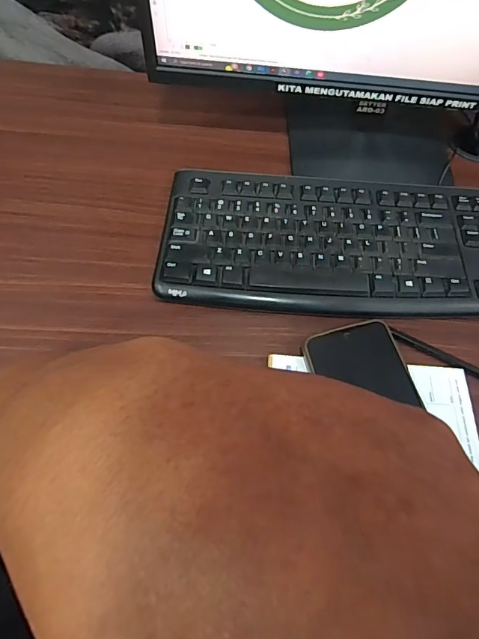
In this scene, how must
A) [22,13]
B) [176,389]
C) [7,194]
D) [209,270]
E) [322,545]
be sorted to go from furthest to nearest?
1. [22,13]
2. [7,194]
3. [209,270]
4. [176,389]
5. [322,545]

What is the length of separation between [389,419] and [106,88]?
1.837 ft

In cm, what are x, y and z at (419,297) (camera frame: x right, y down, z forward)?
(16.5, -2.3, 37.9)

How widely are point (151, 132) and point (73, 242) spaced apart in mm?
161

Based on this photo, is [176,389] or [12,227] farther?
[12,227]

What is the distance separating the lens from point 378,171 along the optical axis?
43.8cm

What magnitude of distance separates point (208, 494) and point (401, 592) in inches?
1.36

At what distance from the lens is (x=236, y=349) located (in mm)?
380

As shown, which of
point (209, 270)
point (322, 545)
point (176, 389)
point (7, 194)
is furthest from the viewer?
point (7, 194)

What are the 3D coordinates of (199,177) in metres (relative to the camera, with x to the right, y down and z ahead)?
(-0.042, -0.151, 0.429)

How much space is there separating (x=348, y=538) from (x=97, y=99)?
1.845 feet

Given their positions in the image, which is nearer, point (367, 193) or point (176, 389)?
point (176, 389)

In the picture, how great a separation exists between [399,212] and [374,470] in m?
0.38

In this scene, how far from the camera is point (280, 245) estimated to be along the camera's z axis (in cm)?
39.7

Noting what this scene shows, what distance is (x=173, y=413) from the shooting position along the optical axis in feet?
0.31

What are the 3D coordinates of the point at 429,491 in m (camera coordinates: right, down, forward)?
(0.038, 0.033, 0.090)

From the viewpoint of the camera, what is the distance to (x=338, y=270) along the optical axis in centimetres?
38.8

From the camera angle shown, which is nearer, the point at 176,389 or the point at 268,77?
the point at 176,389

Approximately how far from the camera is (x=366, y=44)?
35.9cm

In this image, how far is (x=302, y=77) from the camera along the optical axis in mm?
390

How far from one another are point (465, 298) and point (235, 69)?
1.036 feet

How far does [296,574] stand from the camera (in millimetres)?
76

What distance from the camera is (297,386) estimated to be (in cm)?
10.9
